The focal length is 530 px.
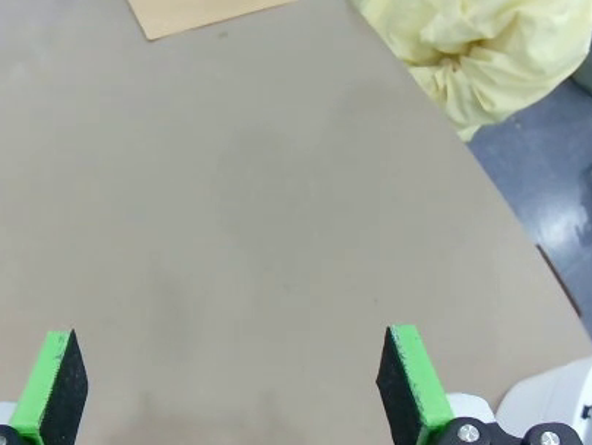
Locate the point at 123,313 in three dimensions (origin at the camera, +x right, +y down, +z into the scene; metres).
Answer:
(-0.154, 0.084, 0.456)

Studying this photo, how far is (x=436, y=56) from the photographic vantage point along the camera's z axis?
0.735m

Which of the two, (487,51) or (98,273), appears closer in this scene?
(98,273)

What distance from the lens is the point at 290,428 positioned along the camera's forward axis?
0.446 metres

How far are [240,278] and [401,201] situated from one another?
0.192 metres

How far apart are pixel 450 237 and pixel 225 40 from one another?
13.54 inches

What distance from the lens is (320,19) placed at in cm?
64.5

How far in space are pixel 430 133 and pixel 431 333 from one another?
23.3 cm

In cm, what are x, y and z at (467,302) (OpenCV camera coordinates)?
(17.7, 8.3, 52.6)

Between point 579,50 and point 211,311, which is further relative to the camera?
point 579,50

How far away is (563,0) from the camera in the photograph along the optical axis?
52.7 cm

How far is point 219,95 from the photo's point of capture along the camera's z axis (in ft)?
1.868

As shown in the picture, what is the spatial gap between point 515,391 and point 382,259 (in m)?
0.190

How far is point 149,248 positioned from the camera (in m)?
0.486

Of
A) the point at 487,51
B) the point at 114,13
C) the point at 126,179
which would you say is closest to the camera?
the point at 126,179

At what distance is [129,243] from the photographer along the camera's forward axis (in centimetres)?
48.4

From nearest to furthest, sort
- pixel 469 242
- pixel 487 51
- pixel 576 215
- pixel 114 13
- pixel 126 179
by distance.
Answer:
pixel 126 179
pixel 469 242
pixel 114 13
pixel 487 51
pixel 576 215

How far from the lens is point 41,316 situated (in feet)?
1.440

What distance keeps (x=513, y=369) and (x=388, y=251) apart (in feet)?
0.603

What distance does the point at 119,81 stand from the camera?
0.553m

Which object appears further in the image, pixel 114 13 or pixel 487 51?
pixel 487 51

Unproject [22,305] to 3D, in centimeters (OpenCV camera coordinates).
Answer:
(-24.8, 7.9, 43.9)

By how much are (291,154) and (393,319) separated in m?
0.200
